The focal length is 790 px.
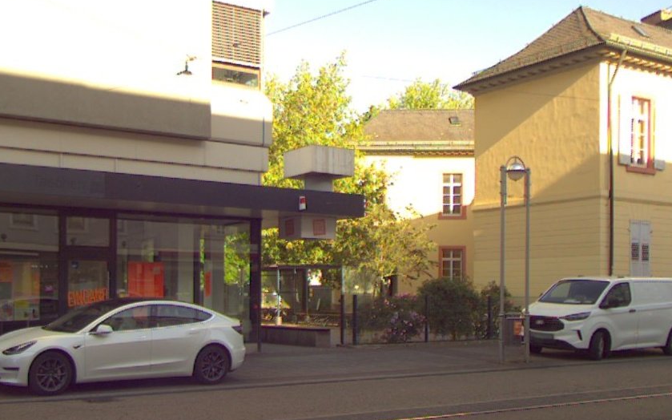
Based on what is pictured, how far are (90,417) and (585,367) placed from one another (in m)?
10.5

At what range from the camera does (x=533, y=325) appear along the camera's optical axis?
19.8 meters

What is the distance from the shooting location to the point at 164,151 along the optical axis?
17.8 metres

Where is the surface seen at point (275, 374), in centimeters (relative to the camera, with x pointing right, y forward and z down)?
(-109, 1383, 281)

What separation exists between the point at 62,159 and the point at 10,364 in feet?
20.1

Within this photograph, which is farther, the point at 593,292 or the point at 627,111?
the point at 627,111

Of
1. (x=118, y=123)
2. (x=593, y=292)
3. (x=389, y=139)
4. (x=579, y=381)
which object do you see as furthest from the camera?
(x=389, y=139)

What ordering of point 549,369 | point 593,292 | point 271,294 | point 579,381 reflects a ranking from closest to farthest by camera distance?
1. point 579,381
2. point 549,369
3. point 593,292
4. point 271,294

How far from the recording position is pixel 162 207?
17744 millimetres

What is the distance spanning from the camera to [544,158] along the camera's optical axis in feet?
93.7

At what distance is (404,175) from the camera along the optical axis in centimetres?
4460

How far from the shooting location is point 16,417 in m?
8.65

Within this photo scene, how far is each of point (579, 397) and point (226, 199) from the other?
8.55 metres

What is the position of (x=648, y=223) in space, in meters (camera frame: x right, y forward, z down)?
(10.49, 28.63, 0.53)

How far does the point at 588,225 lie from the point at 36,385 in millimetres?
20119

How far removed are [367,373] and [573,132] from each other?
1607cm

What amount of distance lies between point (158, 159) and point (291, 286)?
20596 mm

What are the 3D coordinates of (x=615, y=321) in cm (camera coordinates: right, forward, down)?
(674, 2023, 266)

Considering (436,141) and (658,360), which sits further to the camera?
(436,141)

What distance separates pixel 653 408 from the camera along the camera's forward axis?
31.4 feet

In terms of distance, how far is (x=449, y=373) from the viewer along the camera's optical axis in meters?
14.5

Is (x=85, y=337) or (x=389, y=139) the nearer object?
(x=85, y=337)

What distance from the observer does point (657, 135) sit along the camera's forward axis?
29004mm
